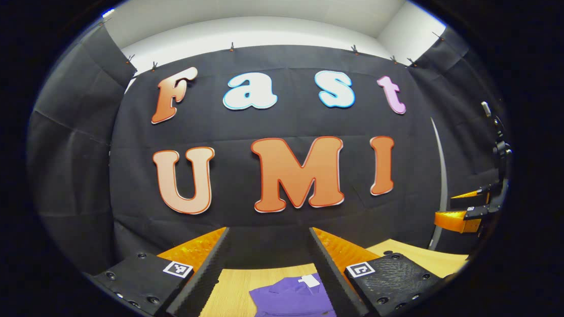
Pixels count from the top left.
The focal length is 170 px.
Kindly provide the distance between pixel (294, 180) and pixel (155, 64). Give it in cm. approximately 111.5 cm
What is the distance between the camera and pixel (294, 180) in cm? approximately 60.3 cm
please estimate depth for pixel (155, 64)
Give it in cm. approximately 60.0 cm
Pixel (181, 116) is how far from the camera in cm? approximately 59.0 cm
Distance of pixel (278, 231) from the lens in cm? approximately 61.0 cm
